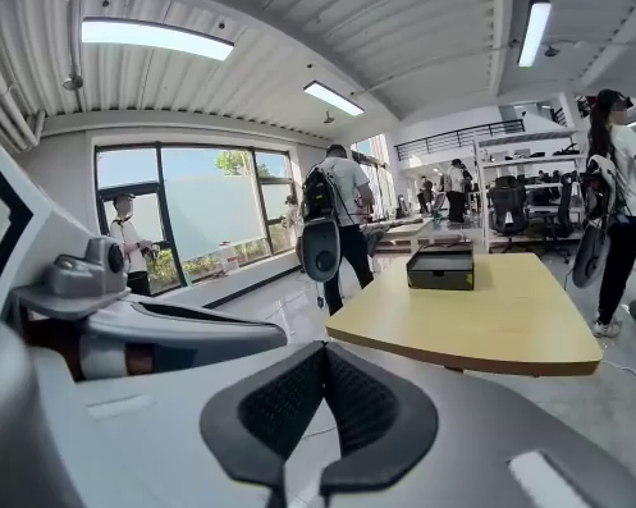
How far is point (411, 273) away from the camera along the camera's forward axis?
1.962 feet

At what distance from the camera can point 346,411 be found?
86 mm

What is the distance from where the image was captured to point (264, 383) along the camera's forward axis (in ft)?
0.22

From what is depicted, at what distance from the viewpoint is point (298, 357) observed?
91 millimetres

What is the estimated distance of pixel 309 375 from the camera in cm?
9.3

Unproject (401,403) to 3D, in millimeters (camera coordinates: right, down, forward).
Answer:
(29, 53, 56)

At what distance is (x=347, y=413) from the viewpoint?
0.09 m

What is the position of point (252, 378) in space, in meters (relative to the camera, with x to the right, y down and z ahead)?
(-0.027, 0.051, 0.071)

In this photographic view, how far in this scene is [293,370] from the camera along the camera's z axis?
83mm

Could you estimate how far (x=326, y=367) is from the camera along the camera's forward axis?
0.333 ft

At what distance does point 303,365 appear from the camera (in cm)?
9.1

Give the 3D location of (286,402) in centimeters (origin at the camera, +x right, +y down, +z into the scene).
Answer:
(-1.5, 6.9, 7.8)
